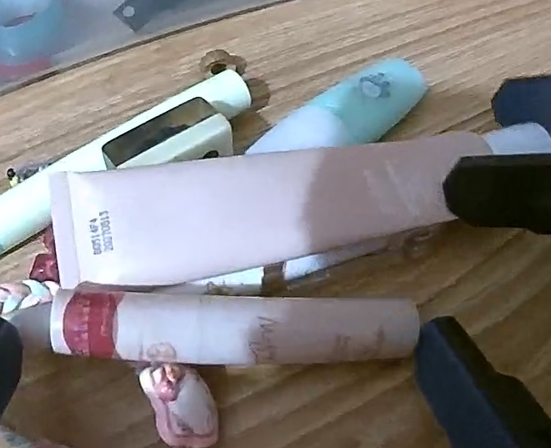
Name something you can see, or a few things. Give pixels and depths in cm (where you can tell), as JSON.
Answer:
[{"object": "large pink tube", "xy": [262, 210], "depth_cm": 12.2}, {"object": "red band", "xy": [90, 325]}, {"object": "mint bottle", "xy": [345, 110], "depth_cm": 15.6}, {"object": "pale green pen", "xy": [27, 211], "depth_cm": 13.2}]

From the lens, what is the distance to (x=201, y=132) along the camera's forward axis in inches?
5.39

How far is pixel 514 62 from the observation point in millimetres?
196

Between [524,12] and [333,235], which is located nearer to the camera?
[333,235]

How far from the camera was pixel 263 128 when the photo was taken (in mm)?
172

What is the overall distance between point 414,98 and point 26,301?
0.137m

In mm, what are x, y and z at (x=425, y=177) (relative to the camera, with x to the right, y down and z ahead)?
(40, -12, 132)

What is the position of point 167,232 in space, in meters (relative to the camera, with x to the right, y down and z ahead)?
(-0.025, 0.002, 0.116)

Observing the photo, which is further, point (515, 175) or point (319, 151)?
point (319, 151)

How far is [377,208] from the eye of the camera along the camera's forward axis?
0.127 meters

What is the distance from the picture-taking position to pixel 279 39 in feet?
0.661

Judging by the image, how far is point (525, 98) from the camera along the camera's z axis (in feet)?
0.480

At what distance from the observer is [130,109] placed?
178mm

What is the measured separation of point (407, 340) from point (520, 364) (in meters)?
0.037

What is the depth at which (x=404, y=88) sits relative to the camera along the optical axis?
0.166m

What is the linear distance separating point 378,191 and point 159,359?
67mm

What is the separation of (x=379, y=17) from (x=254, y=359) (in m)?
0.167

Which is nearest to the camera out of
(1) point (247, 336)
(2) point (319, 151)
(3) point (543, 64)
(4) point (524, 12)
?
(1) point (247, 336)
